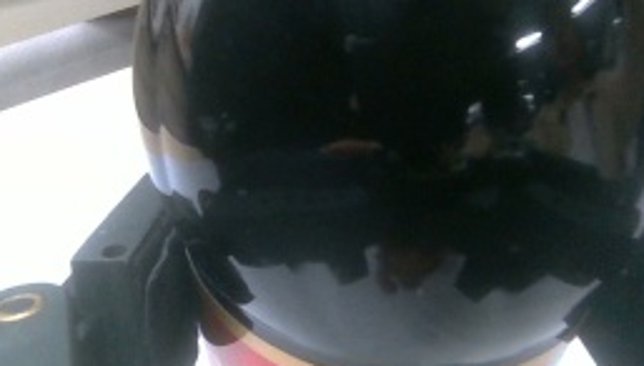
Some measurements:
Input: Let me know the depth of the spot at pixel (x=16, y=88). (in m) A rough figure will do. Digits only.
Output: 1.54
Input: How far does the spot at pixel (x=585, y=104) lie from the point of view of this shot (m)? A rough figure will do. Digits only.
Output: 0.05
Input: What's the z-distance of the spot at pixel (x=154, y=134) from the camera (m)? A rough figure will do. Digits only.
Output: 0.06
Input: camera to the spot at pixel (x=507, y=339) distance pls
(in m) A rough figure will do. Digits only.
Output: 0.06
Input: depth of the spot at pixel (x=146, y=334)
(in m) A rough figure will do. Digits only.
Output: 0.07
Input: Please report the distance between the lens and the spot at pixel (x=324, y=347). (in m) A rough figure will do. Digits only.
Output: 0.07
Input: From the camera's point of view, is the spot at pixel (x=88, y=349) more than 0.1 m away?
Output: No
